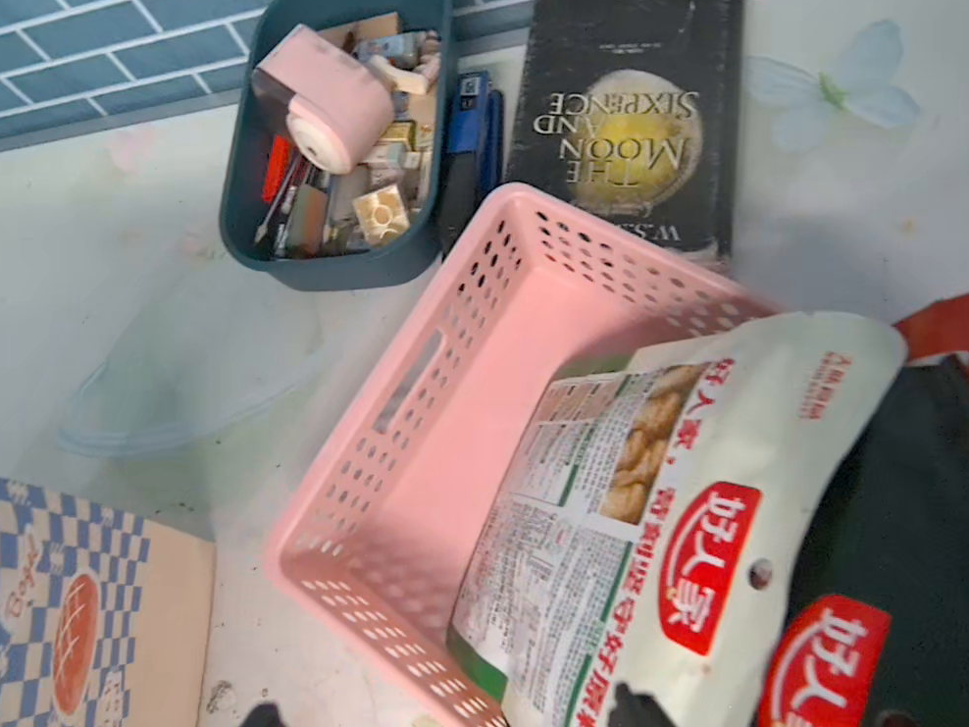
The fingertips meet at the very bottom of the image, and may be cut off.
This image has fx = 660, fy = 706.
<question>Work out how far left or right the pink basket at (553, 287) is from the claw. Measure in inches. Digits only. Use signs: + is right.</question>
<answer>3.1</answer>
<question>if the hand moves 30 in straight ahead, does it still fall short of the pink basket
Reply YES or NO.</question>
<answer>NO</answer>
